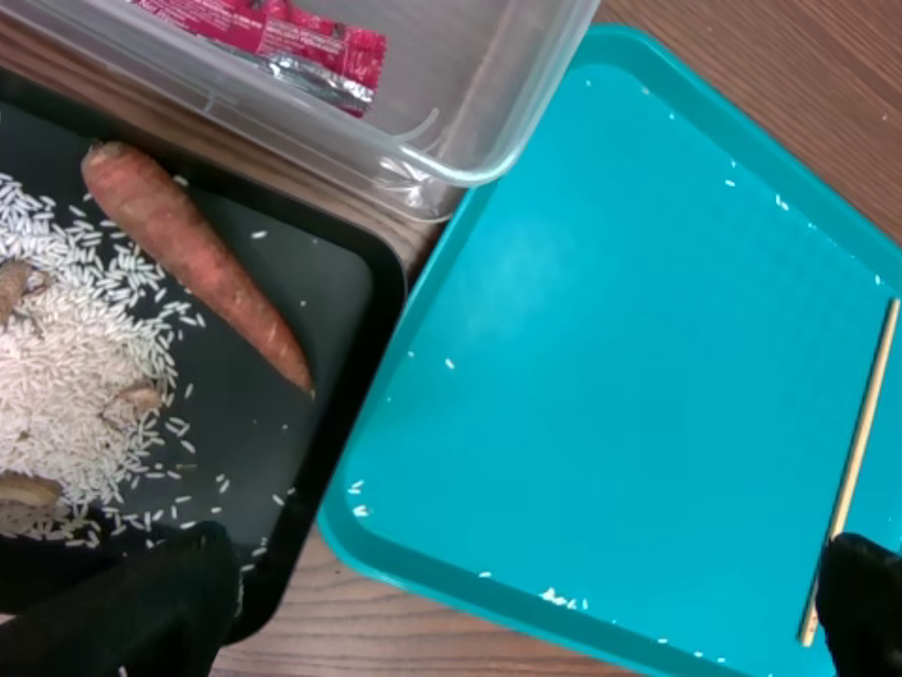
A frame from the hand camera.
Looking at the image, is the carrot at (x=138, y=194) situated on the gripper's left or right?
Left

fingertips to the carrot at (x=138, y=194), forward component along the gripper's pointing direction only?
16.2 cm

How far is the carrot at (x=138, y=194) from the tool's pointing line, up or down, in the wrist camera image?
Up: 2.0 cm

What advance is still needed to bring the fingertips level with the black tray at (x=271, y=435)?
16.4 cm

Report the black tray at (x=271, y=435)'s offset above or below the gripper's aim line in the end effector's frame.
Down: 9.2 cm

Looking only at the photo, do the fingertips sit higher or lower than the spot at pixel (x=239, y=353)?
Lower

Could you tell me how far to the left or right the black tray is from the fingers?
Left: 12.1 cm

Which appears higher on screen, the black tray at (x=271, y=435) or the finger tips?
The black tray at (x=271, y=435)

